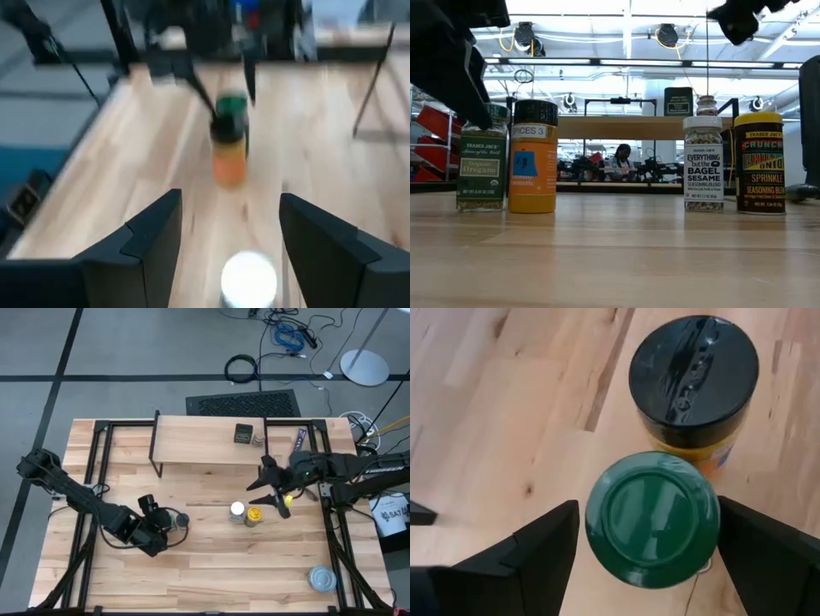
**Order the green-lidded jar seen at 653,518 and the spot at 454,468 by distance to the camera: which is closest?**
Going with the green-lidded jar seen at 653,518.

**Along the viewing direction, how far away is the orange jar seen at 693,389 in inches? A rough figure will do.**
Close to 4 inches.

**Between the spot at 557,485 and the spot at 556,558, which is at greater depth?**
The spot at 557,485 sits farther back.

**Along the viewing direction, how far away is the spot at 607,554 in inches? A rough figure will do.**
Roughly 4 inches.

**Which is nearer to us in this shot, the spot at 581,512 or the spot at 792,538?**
The spot at 792,538 is in front.

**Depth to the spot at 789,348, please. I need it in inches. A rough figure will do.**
Somewhere near 8 inches.

